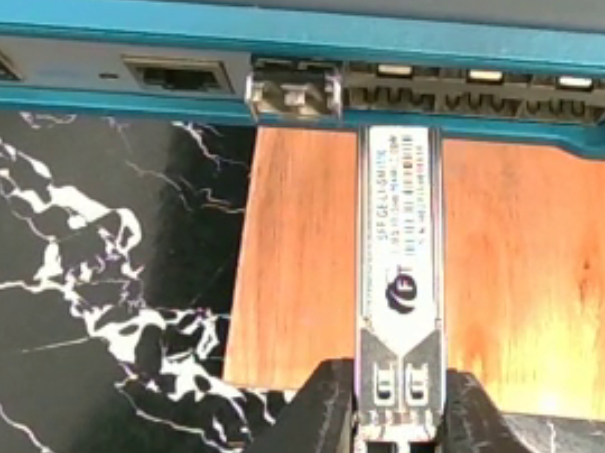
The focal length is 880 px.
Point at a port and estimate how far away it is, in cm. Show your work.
Position in the image: (171, 75)
Edge pixels: (132, 74), (226, 79)
Apparent size = sqrt((226 - 132)^2 + (79 - 74)^2) = 94 px
Real size ≈ 1.6 cm
Depth = focal length * real size / apparent size = 880 * 1.6 / 94 = 15.0 cm
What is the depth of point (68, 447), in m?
0.395
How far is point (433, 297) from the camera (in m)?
0.131
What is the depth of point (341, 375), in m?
0.134
